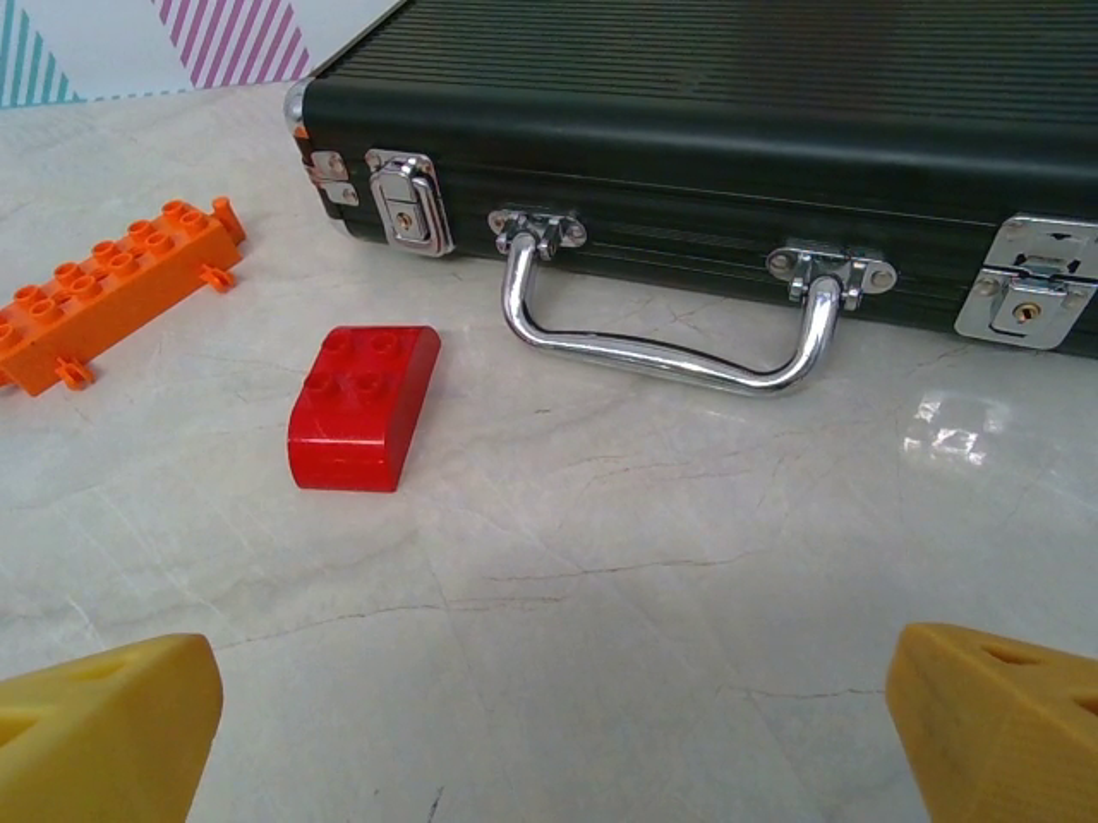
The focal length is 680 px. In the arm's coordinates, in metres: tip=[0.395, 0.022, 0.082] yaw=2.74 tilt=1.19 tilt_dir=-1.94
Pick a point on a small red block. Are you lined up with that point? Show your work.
Small red block: at (362, 407)
Spot straight below the gripper: (586, 790)
Error right in the image ≈ -0.060 m
Error up in the image ≈ 0.098 m
Image right, in the arm's axes = (cos(yaw), sin(yaw)) = (cos(2.74), sin(2.74)) = (-0.920, 0.391)
Image up, in the arm's axes = (-sin(yaw), cos(yaw)) = (-0.391, -0.920)
Move = error right × image right + error up × image up = -0.060 × (-0.920, 0.391) + 0.098 × (-0.391, -0.920) = (0.017, -0.114) m
New position = tip + move = (0.395, 0.022) + (0.017, -0.114) = (0.412, -0.092) m
Distance to move = √(0.017² + (-0.114)²) = 0.115 m
Lined up (within 0.02 m)? 0.115 ≥ 0.02, so no
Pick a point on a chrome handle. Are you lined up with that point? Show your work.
Chrome handle: at (661, 350)
Spot straight below the gripper: (586, 790)
Error right in the image ≈ 0.030 m
Error up in the image ≈ 0.118 m
Image right, in the arm's axes = (cos(yaw), sin(yaw)) = (cos(2.74), sin(2.74)) = (-0.920, 0.391)
Image up, in the arm's axes = (-sin(yaw), cos(yaw)) = (-0.391, -0.920)
Move = error right × image right + error up × image up = 0.030 × (-0.920, 0.391) + 0.118 × (-0.391, -0.920) = (-0.074, -0.097) m
New position = tip + move = (0.395, 0.022) + (-0.074, -0.097) = (0.321, -0.075) m
Distance to move = √((-0.074)² + (-0.097)²) = 0.122 m
Lined up (within 0.02 m)? 0.122 ≥ 0.02, so no
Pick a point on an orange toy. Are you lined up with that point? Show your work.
Orange toy: at (120, 292)
Spot straight below the gripper: (586, 790)
Error right in the image ≈ -0.169 m
Error up in the image ≈ 0.171 m
Image right, in the arm's axes = (cos(yaw), sin(yaw)) = (cos(2.74), sin(2.74)) = (-0.920, 0.391)
Image up, in the arm's axes = (-sin(yaw), cos(yaw)) = (-0.391, -0.920)
Move = error right × image right + error up × image up = -0.169 × (-0.920, 0.391) + 0.171 × (-0.391, -0.920) = (0.089, -0.223) m
New position = tip + move = (0.395, 0.022) + (0.089, -0.223) = (0.484, -0.201) m
Distance to move = √(0.089² + (-0.223)²) = 0.240 m
Lined up (within 0.02 m)? 0.240 ≥ 0.02, so no
